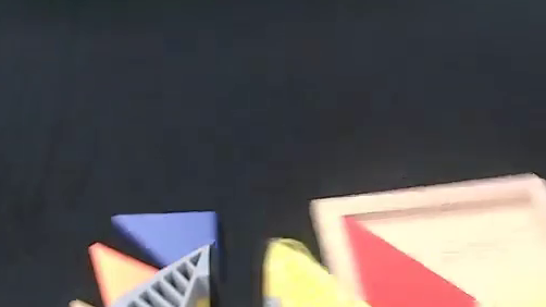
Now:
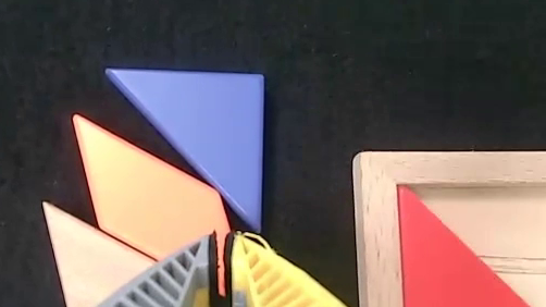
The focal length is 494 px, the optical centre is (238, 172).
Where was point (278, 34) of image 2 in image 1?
[224, 187]
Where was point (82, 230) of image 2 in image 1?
out of view
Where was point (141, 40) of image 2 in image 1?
[136, 196]
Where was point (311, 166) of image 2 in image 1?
[251, 266]
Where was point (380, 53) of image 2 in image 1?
[289, 194]
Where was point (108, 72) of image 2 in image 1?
[114, 218]
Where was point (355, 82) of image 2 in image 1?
[275, 212]
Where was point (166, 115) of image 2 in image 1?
[154, 238]
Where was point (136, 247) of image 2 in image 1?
out of view
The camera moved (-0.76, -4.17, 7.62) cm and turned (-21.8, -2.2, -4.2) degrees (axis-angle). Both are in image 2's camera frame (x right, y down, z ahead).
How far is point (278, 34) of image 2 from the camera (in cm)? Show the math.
In image 1: (224, 187)
Lens distortion: small
Corrected for the turn = (224, 187) rotated by (21.8, 2.2, 4.2) degrees = (249, -9)
Shift in y = -9 - 34 = -43 px
Pixels from centre = -9 - 172 = -181 px
Depth = (focal length × move down - pixels from centre × move ahead) / shift = (494 × (-4.17) - (-181) × 7.62) / (-43) = (-2059.98 - (-1379.22)) / (-43) = -680.76 / (-43) = 15.8 cm
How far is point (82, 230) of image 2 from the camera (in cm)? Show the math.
In image 1: out of view, so can't triangulate
Depth ≈ 14.0 cm
